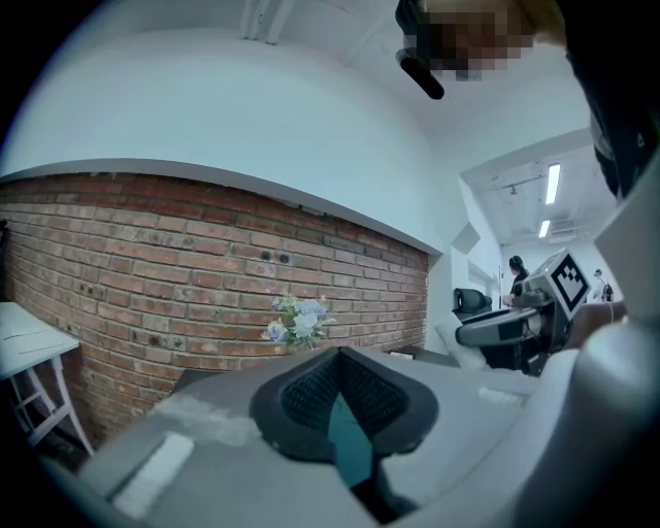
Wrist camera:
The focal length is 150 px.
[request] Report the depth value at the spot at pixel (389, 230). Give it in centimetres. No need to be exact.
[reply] 75 centimetres.
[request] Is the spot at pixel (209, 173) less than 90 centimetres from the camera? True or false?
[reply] True.
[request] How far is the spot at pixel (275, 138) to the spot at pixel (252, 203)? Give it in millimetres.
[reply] 262 millimetres.
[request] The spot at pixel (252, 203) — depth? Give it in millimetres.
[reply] 533 millimetres.
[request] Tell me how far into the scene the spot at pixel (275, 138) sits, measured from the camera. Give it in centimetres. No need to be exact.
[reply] 46 centimetres.
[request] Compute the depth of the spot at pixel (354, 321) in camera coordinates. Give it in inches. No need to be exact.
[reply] 28 inches.
